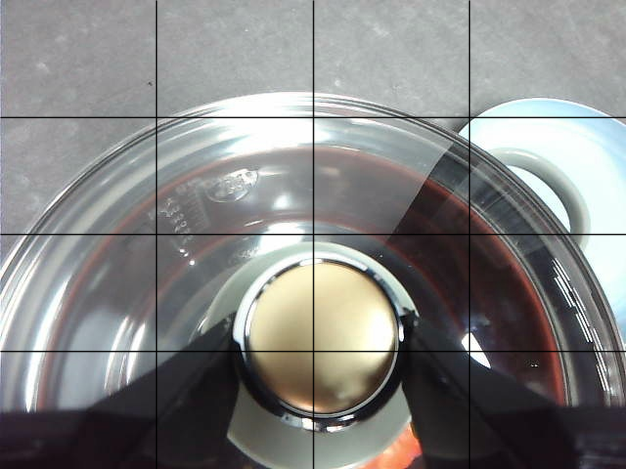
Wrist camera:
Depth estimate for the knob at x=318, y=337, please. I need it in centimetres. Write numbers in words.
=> Eleven centimetres
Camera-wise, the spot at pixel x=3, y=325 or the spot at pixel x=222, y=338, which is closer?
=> The spot at pixel x=222, y=338
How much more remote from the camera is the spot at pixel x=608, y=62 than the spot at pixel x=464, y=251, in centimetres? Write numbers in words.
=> Twenty-one centimetres
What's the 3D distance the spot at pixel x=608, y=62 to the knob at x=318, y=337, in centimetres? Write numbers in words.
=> Forty-five centimetres
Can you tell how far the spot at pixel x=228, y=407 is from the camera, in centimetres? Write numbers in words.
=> Twelve centimetres
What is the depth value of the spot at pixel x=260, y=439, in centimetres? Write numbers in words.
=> Twelve centimetres
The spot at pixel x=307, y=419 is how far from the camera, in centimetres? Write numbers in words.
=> Eleven centimetres
